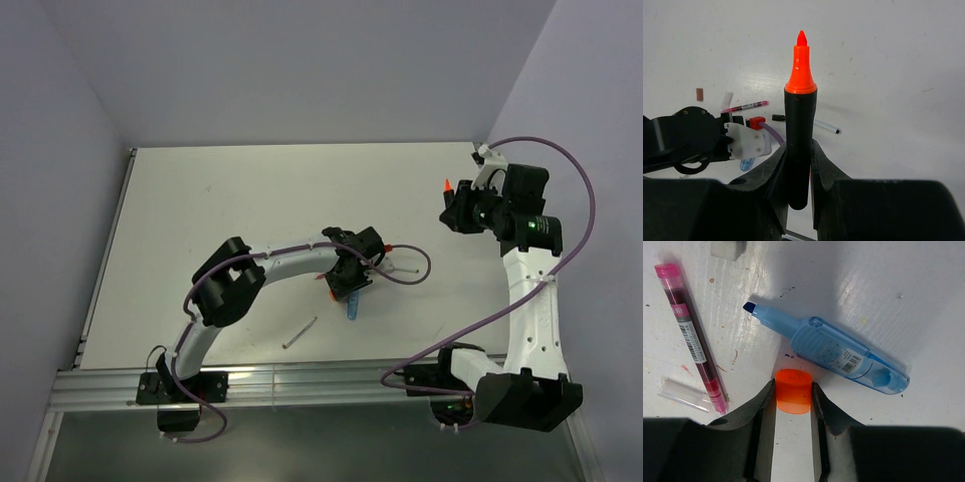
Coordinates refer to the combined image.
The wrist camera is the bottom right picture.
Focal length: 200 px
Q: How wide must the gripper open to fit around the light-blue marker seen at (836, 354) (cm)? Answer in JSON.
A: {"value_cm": 2.5}
